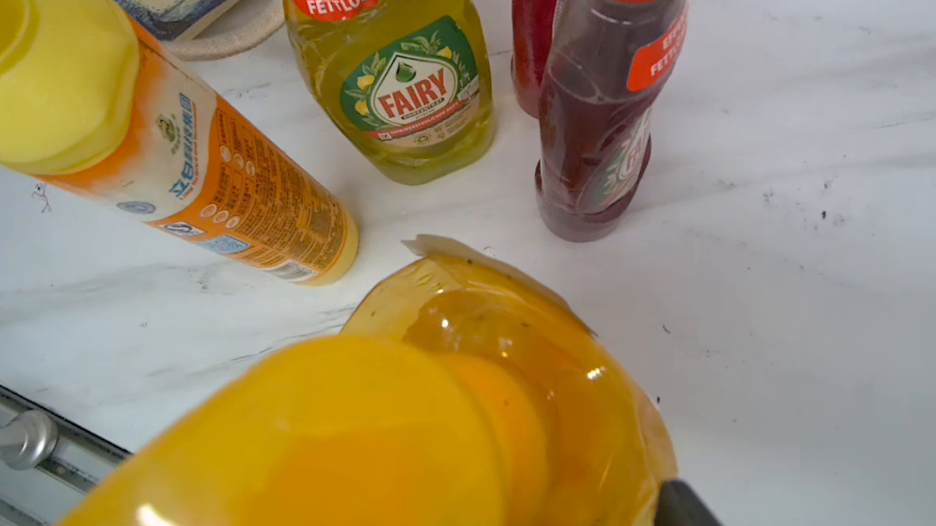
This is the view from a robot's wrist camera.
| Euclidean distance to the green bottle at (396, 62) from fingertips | 19 centimeters |
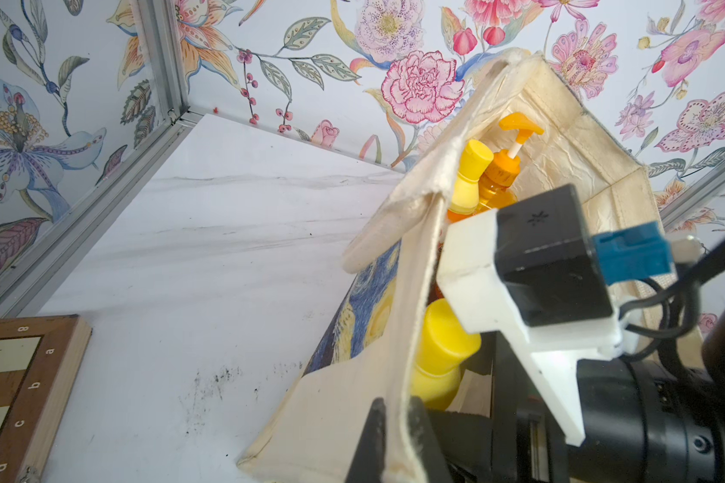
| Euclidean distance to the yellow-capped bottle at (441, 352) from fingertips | 4 centimeters |
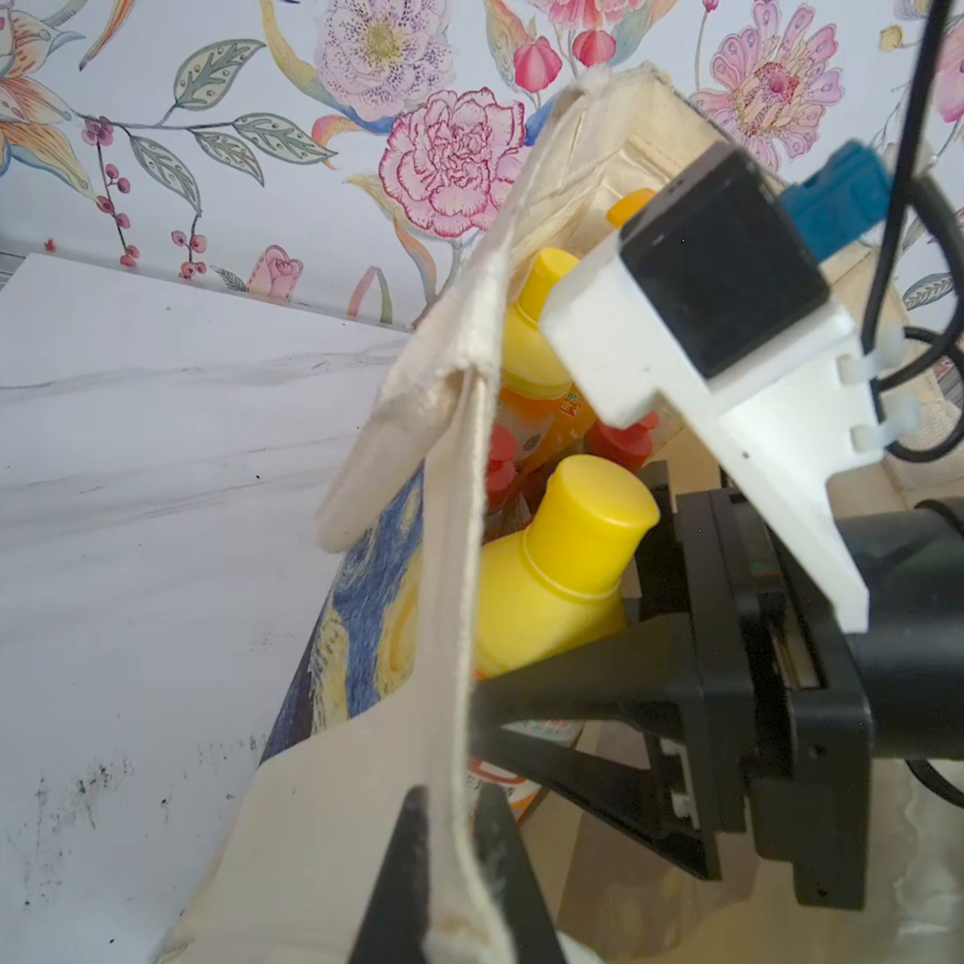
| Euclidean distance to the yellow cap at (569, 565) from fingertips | 6 centimeters |
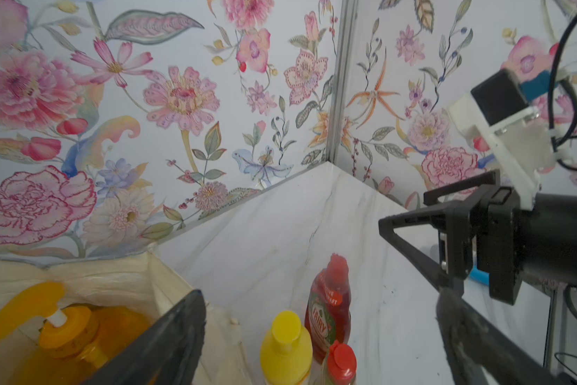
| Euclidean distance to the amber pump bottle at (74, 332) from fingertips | 26 centimeters |
